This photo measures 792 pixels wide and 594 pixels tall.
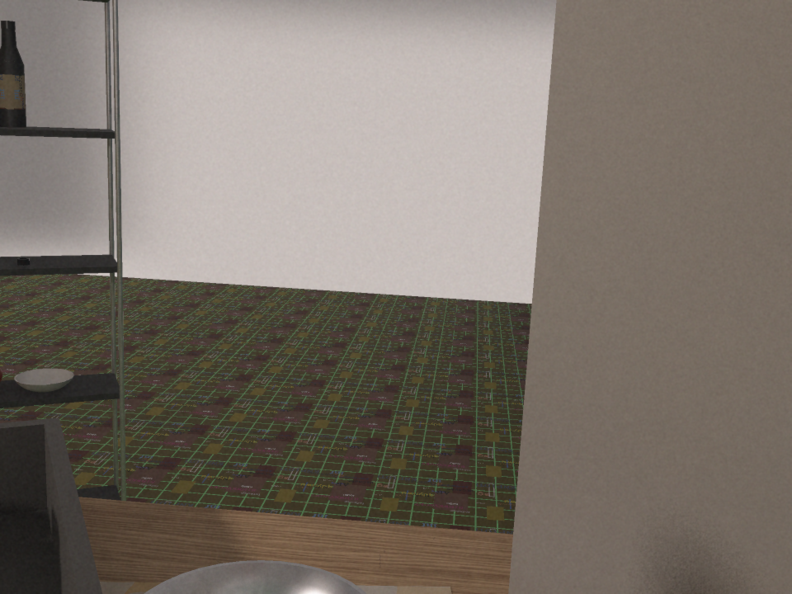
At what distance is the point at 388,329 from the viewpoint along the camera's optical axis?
419.4cm

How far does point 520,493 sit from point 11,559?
386 millimetres

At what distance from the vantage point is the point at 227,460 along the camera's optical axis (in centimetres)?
258.7

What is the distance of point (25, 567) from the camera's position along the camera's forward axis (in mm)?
628

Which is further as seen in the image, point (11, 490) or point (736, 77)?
point (11, 490)

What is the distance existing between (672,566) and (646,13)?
0.23 m

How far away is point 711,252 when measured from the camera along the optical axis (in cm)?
33.9

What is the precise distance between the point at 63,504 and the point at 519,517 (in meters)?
0.29

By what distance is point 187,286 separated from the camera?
4923mm

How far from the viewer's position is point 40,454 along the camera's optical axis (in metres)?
0.70

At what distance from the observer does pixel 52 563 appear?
2.085 feet

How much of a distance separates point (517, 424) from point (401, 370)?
69.2cm

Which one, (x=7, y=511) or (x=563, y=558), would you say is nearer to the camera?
(x=563, y=558)

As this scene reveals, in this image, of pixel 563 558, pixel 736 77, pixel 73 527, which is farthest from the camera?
pixel 73 527

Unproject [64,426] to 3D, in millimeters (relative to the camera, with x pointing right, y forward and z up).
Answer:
(-1035, 2793, -403)

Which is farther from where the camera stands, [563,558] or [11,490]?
[11,490]

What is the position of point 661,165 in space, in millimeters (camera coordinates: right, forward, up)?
(108, 363, 53)

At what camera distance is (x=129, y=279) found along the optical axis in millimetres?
5044

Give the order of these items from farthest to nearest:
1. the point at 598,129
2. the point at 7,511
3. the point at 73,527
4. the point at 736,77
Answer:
the point at 7,511 > the point at 73,527 > the point at 598,129 > the point at 736,77

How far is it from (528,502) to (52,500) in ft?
1.20

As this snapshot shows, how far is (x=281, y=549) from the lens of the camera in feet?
2.22

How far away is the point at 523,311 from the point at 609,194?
4358 millimetres

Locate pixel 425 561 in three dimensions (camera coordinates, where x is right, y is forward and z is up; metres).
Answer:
(0.022, 0.671, -0.198)
